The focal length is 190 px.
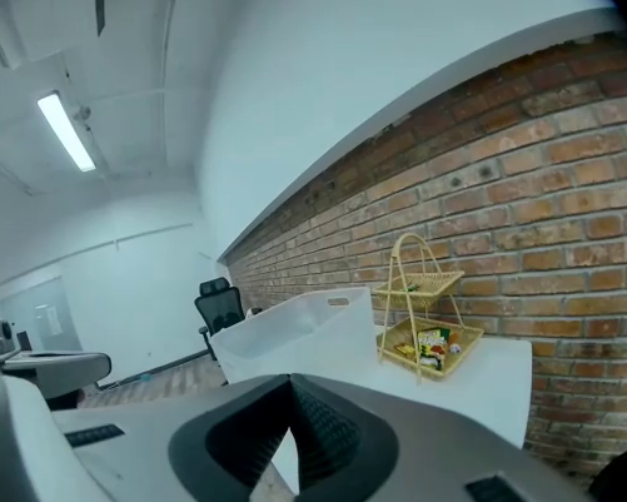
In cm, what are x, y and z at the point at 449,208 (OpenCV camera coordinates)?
(37.9, -12.5, 47.3)

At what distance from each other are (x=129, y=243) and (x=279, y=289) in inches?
95.39

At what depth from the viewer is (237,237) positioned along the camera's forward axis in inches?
60.25

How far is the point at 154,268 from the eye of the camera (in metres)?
2.107

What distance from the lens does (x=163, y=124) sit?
1582 mm

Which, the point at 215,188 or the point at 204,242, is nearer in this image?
the point at 215,188

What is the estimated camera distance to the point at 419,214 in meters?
0.545

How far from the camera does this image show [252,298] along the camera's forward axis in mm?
2014

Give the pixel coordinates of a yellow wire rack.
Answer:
(426, 322)

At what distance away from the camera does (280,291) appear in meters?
1.378

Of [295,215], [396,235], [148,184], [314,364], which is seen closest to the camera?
[314,364]

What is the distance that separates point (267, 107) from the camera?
0.798m

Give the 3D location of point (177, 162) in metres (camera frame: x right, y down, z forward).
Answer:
(-1.958, -1.379, 2.273)

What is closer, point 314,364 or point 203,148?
point 314,364

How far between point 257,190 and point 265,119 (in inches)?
15.30

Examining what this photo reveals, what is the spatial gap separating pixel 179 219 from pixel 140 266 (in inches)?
34.80

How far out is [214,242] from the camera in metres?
2.327

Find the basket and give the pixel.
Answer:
[300,334]

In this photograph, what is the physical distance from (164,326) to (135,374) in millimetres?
899
